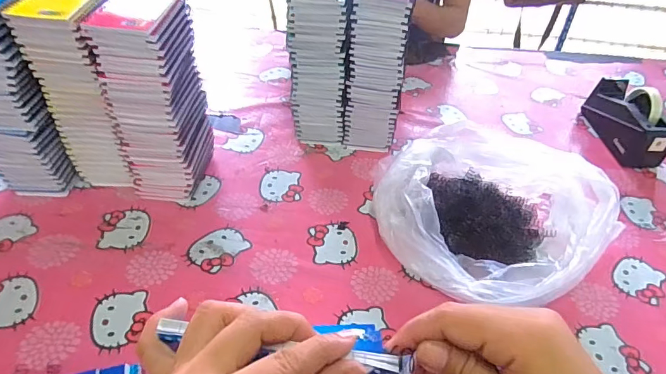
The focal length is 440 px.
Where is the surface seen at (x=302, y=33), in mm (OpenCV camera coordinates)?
(-46, -247, 711)

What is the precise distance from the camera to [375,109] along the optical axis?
2.593 ft

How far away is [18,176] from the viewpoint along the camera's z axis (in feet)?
2.36

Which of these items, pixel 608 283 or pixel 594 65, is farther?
pixel 594 65

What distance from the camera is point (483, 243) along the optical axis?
65.6 centimetres

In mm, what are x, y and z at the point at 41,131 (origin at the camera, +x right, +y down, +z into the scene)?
(-432, -82, 675)

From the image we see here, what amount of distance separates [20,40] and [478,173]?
700mm

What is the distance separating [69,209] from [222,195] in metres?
0.23

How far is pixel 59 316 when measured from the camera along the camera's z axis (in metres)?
0.58

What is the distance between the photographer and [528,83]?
106.1cm

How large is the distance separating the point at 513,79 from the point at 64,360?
1053mm

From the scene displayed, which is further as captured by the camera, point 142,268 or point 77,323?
point 142,268

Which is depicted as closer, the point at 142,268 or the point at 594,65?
the point at 142,268

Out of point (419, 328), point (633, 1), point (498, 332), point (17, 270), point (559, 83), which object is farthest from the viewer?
point (633, 1)

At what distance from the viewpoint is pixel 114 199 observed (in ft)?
2.41

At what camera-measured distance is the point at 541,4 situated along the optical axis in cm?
159.2

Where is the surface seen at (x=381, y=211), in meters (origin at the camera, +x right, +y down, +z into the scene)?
(0.077, 0.038, 0.675)

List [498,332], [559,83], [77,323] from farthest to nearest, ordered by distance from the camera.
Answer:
[559,83] > [77,323] > [498,332]

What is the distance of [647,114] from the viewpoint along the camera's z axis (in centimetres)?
81.4

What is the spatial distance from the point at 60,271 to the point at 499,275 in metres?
0.61

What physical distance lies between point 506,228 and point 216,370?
549mm

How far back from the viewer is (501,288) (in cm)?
57.6

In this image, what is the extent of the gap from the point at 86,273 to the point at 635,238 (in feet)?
2.77
